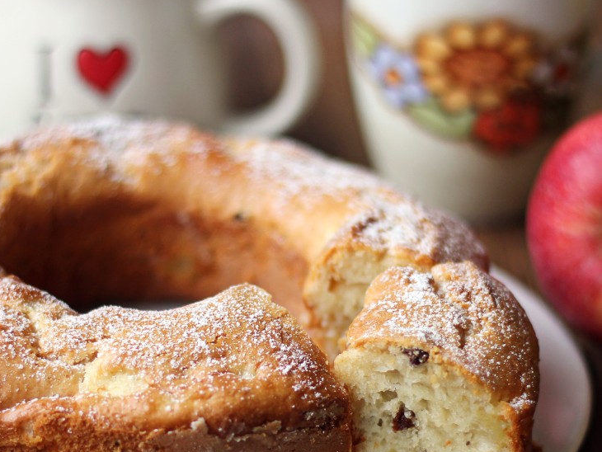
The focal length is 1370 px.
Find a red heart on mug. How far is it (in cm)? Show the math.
Pixel: (102, 68)
Endpoints: (77, 68), (128, 65)
Apparent size = √((128 - 77)² + (68 - 65)²) = 51 px
Actual size ≈ 2.1 cm
Distance = focal length · actual size / apparent size = 1370 · 2.1 / 51 = 56.4 cm
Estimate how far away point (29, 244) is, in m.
0.50
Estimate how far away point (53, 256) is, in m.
0.51
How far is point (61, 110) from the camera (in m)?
0.57
